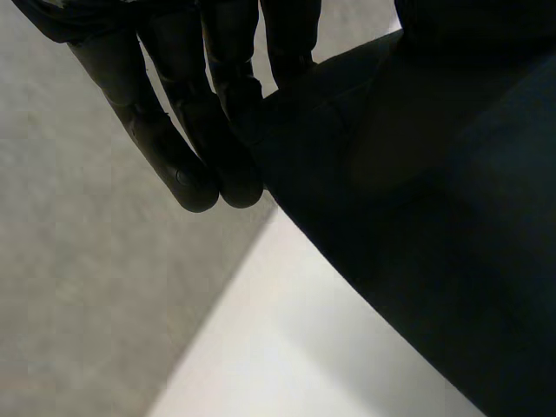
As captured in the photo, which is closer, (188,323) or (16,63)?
(16,63)

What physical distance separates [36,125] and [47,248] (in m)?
0.184

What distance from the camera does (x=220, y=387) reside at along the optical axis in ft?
1.571

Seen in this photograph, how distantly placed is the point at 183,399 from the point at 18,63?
1.807 feet

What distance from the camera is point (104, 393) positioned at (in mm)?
578

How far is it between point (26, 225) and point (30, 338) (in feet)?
0.571

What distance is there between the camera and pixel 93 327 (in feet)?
1.835

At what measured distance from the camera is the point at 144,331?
0.604m

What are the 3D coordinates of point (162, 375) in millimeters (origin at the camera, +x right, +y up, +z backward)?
(-215, -305, -628)

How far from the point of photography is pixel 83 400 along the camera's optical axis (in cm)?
56.1

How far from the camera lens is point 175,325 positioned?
2.076 ft

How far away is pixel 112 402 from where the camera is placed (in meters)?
0.587

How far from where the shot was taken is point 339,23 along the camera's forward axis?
28.33 inches

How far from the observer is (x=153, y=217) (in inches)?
23.25

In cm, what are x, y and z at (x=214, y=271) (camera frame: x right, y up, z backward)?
(-12.5, -11.6, -65.8)

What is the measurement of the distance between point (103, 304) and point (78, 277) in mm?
62

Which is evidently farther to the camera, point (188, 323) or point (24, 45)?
point (188, 323)

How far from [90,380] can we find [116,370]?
0.132 ft

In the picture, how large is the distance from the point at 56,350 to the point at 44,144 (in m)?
0.321

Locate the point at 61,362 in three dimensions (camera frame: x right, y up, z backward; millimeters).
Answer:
(-348, -242, -540)
